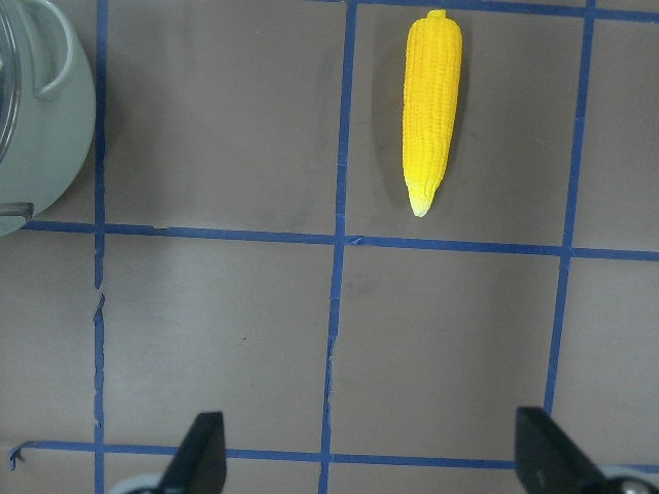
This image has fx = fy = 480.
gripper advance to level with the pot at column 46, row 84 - 20.4 cm
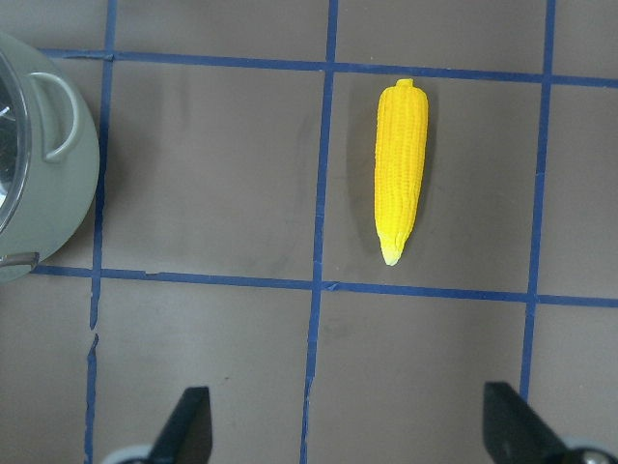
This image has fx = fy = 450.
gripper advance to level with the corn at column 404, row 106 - 30.3 cm
